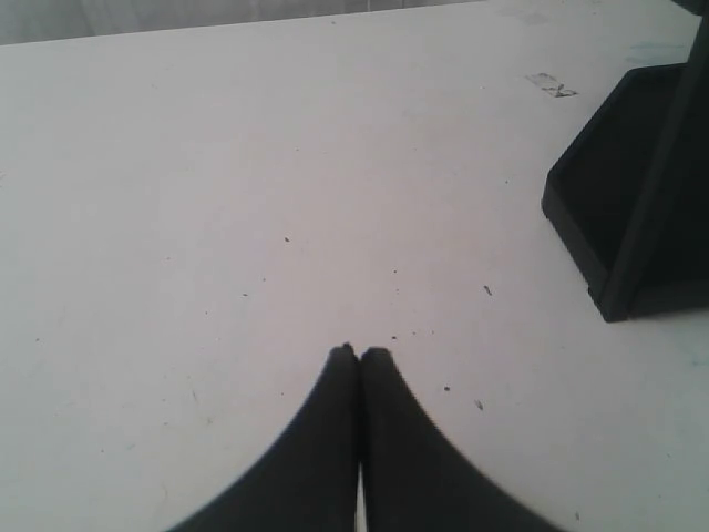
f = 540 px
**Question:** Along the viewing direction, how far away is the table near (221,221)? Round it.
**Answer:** 41 centimetres

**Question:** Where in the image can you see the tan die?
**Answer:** not found

